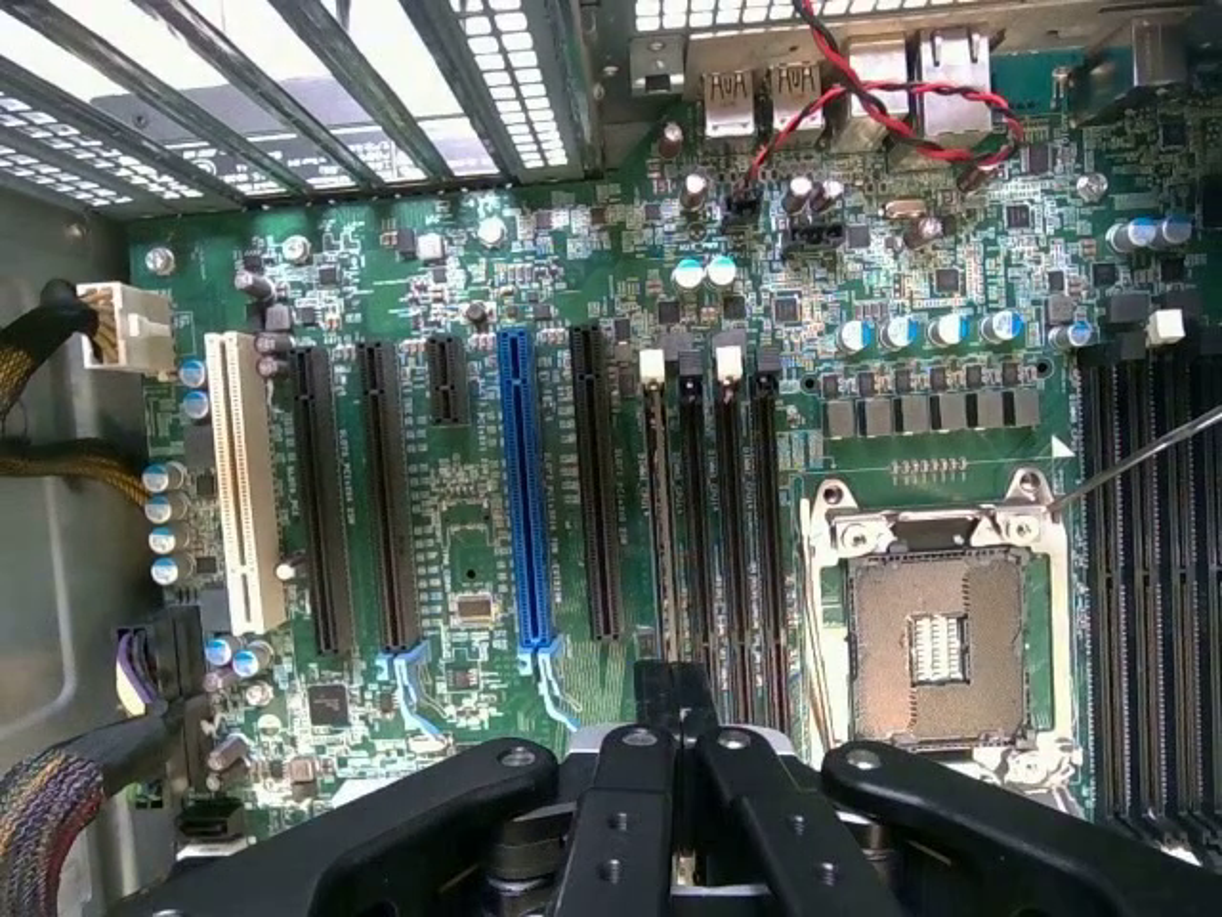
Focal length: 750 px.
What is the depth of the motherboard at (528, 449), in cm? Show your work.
Physical span: about 28.0 cm
Edges: (153, 459), (1115, 435)
Apparent span = sqrt((1115 - 153)^2 + (459 - 435)^2) = 962 px
Depth = focal length * physical span / apparent span = 750 * 28.0 / 962 = 21.8 cm
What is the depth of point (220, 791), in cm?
22.9
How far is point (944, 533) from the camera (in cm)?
21.5
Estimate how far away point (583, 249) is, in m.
0.22
